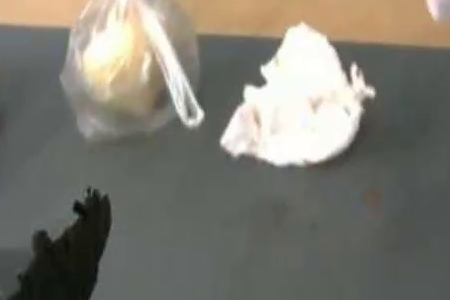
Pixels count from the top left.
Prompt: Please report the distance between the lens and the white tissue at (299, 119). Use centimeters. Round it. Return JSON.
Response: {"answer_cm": 36}

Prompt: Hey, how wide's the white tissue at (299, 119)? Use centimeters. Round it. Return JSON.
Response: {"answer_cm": 8}

